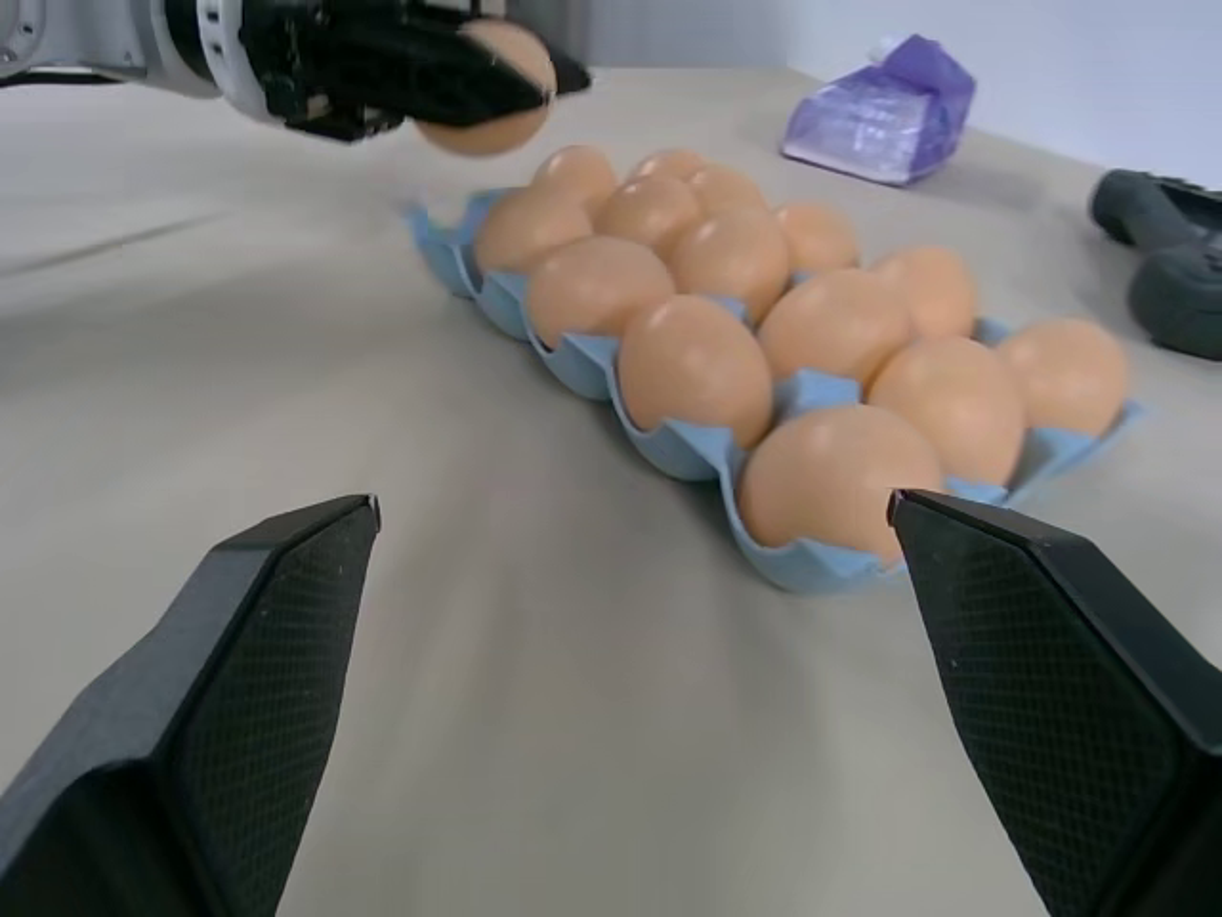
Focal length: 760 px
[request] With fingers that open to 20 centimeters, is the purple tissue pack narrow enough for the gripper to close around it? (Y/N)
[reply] Y
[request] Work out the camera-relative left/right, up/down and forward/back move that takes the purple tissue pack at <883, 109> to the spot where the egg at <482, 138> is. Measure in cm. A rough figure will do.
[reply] 24 centimeters to the left, then 13 centimeters down, then 26 centimeters back
